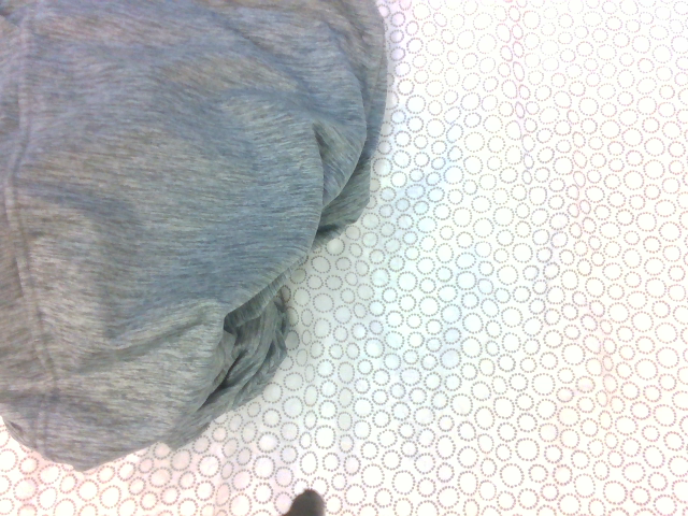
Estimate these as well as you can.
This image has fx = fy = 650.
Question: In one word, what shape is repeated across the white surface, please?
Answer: Circles

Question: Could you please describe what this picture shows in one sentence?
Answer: A crumpled piece of heathered grey fabric lies on a white surface patterned with small dotted circles, with a dark rounded tip visible at the bottom edge.

Question: Find which of point (474,418) and point (83,443) lies farther from the camera.
Answer: point (474,418)

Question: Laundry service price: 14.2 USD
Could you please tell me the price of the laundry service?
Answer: The laundry service price is 14.2 USD.

Question: what is distance of point (617,331) to the camera
[centimetres]
Answer: 33.9

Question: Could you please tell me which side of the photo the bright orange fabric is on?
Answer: The fabric is actually grey rather than bright orange, and it is on the left side.

Question: is the grey clothes at (173,216) closer than 40 centimetres to the camera
Answer: Yep.

